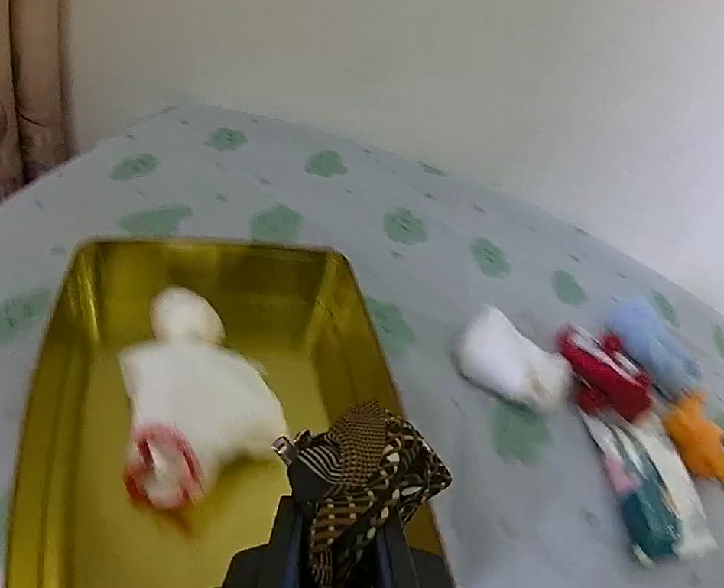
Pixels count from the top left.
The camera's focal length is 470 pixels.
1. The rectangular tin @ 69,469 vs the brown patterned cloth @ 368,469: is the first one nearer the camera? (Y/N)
N
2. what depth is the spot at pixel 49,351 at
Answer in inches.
approx. 7.9 inches
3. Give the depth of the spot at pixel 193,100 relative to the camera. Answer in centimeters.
approx. 62.5 centimeters
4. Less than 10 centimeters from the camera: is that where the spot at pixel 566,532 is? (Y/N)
N
